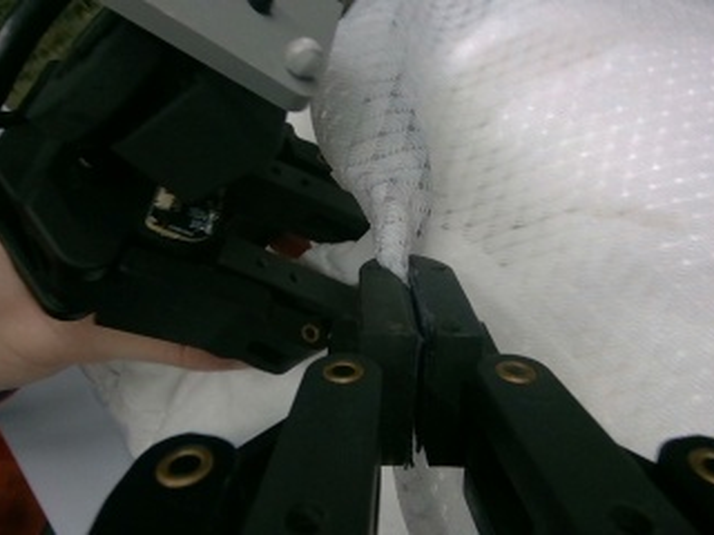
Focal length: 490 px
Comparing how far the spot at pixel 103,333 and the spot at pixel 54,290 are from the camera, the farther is the spot at pixel 103,333.
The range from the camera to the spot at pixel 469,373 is 76 millimetres.
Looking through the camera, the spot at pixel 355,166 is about 127 millimetres away.
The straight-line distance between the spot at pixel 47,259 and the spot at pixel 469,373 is 84 millimetres.
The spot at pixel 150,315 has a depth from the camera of 112 millimetres.
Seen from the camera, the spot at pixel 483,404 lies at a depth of 70 millimetres.
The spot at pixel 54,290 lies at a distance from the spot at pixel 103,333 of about 25 millimetres.
